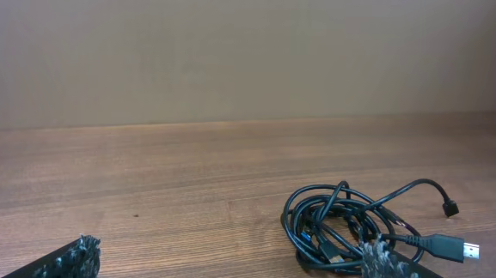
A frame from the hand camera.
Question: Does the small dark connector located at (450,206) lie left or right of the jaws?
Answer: right

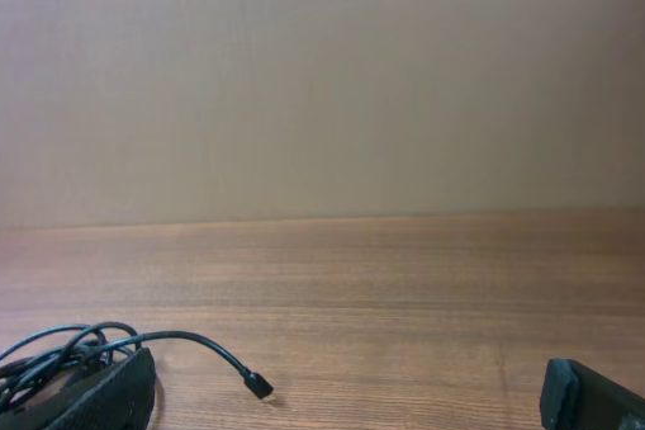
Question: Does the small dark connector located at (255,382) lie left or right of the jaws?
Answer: left

